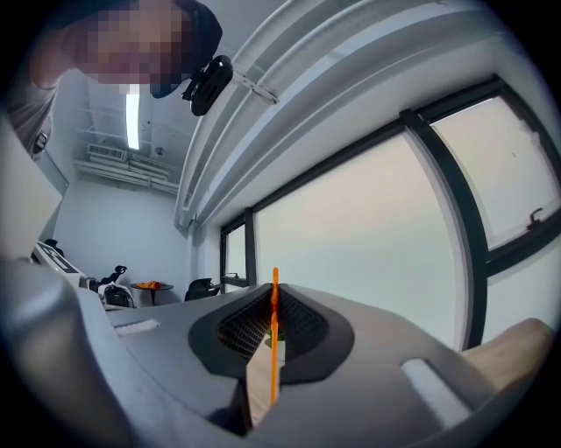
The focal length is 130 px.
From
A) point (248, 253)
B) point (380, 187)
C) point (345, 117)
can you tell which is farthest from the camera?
point (248, 253)

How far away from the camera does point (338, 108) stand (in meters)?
0.50

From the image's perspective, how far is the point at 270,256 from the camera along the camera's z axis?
1.21 m

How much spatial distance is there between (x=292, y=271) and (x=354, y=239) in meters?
0.53

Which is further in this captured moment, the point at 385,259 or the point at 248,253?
the point at 248,253

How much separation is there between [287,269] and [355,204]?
69.3cm

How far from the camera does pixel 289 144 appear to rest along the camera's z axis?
2.440ft

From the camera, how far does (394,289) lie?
0.50 meters

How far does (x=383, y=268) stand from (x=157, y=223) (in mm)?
3357

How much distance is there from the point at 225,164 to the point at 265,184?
1.435ft

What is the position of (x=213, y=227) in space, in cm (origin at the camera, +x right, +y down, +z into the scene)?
(-109.4, 7.6, 202.0)

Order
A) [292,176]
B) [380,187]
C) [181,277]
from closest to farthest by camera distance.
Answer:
[380,187], [292,176], [181,277]

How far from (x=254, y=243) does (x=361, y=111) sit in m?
1.40

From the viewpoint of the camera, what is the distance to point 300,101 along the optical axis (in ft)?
2.10

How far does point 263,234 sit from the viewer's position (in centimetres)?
134.9

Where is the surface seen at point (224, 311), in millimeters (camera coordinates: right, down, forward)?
(-32, 52, 64)

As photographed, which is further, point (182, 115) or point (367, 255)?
point (182, 115)

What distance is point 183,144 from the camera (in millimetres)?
1885

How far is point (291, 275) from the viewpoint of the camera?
3.281 feet

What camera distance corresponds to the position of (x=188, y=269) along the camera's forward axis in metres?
2.06

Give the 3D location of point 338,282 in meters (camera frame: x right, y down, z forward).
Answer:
(0.349, 0.361, 0.722)

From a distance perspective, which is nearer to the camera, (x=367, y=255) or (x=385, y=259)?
(x=385, y=259)

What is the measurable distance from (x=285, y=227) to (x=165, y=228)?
259.0 cm
